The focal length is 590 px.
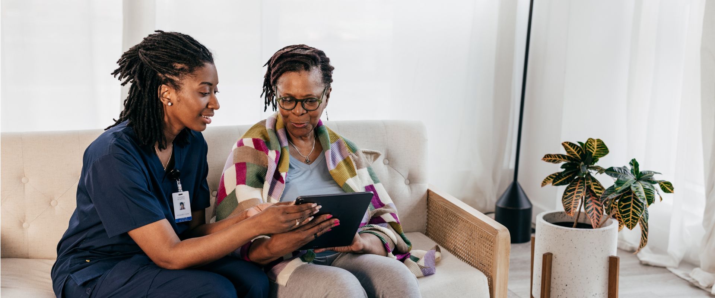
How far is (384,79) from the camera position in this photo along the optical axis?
317 cm

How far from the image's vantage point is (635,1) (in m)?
2.84

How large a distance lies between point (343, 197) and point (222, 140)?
2.46 feet

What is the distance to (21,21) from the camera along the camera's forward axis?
2.53m

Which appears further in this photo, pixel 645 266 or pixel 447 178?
pixel 447 178

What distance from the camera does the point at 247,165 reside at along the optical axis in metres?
1.79

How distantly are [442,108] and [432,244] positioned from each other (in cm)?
136

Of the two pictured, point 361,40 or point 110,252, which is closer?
point 110,252

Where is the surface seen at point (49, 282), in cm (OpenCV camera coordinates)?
(-90, 39, 172)

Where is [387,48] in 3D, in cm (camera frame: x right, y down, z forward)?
(16, -53, 313)

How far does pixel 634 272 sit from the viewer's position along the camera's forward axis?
2812 millimetres

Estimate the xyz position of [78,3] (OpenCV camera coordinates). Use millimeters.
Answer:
(-1231, -641, 2602)

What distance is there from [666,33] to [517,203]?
1.09m

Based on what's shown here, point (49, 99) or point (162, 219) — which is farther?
point (49, 99)

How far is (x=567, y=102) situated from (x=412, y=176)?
4.63 ft

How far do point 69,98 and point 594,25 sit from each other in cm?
261

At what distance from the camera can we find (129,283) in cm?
142

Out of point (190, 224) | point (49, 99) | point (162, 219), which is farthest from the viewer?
point (49, 99)

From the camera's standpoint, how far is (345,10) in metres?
3.00

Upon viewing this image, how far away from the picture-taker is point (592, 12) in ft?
10.1

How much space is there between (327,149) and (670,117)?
182cm

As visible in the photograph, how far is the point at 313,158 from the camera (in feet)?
6.35

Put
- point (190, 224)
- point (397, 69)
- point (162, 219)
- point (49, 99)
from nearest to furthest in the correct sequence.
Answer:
point (162, 219)
point (190, 224)
point (49, 99)
point (397, 69)
